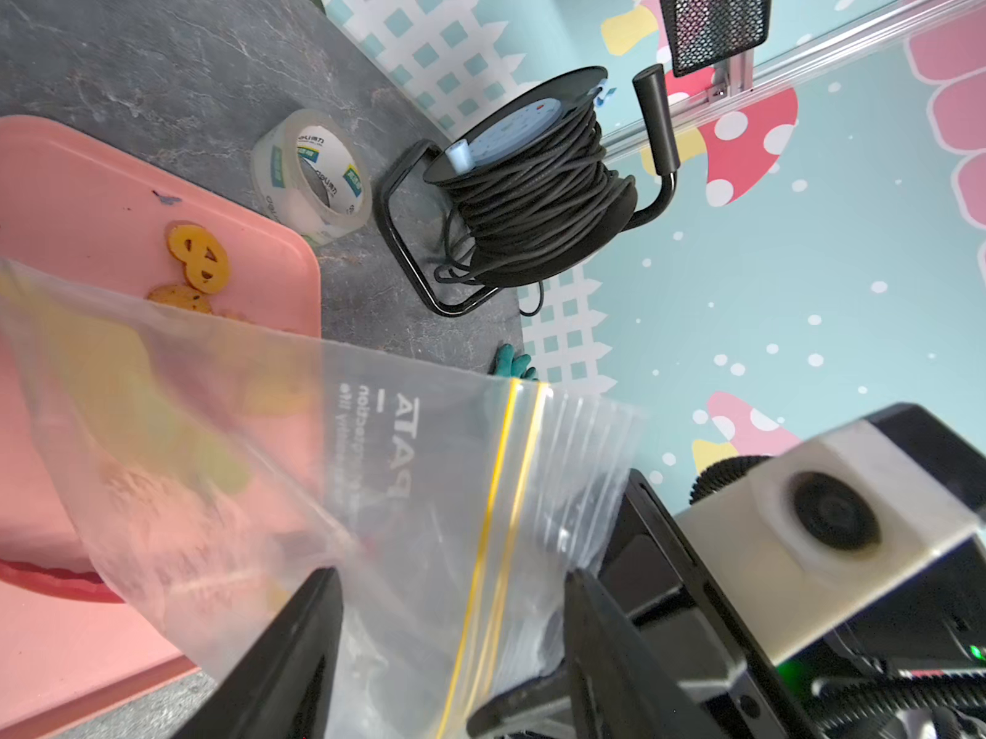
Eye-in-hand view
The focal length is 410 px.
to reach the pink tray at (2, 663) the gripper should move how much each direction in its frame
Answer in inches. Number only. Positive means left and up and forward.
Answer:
(+8, -5, +2)
